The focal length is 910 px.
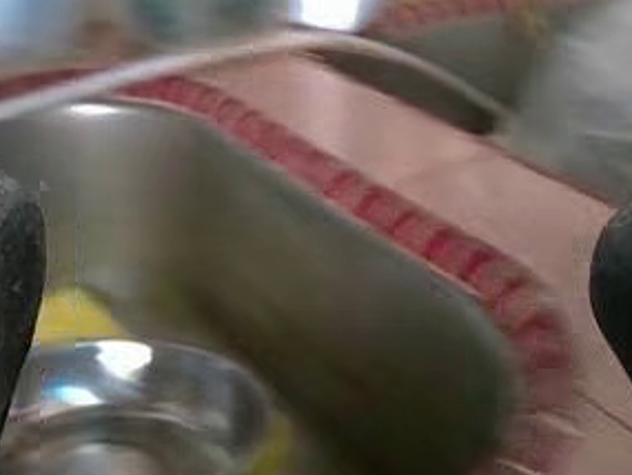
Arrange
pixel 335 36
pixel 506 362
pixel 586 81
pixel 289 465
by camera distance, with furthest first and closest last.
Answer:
pixel 586 81 > pixel 335 36 > pixel 289 465 > pixel 506 362

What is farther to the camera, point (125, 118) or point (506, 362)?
point (125, 118)

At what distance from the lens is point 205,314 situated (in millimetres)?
484

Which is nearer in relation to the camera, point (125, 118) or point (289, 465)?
point (289, 465)

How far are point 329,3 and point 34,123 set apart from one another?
0.20m

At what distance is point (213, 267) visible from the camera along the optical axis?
0.47 metres

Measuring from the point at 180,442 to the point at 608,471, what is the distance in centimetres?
20.1

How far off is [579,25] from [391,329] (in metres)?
0.39

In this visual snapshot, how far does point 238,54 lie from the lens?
19.27 inches

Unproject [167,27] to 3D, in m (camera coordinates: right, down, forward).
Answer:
(-0.079, -0.111, 0.463)

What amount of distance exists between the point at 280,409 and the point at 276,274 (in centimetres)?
6.6

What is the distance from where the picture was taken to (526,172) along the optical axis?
0.39 m

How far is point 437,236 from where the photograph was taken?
1.126ft

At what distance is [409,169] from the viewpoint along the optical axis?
38.6 centimetres

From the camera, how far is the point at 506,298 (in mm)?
312

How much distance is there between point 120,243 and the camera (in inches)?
19.63

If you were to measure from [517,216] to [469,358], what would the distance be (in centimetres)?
6.3

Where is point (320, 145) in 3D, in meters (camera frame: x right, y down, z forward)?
(0.001, -0.042, 0.407)

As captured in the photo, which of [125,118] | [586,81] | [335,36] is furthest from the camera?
[586,81]

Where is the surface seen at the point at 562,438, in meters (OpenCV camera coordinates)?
(0.064, 0.052, 0.246)

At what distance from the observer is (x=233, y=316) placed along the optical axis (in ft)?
1.53

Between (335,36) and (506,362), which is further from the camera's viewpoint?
(335,36)
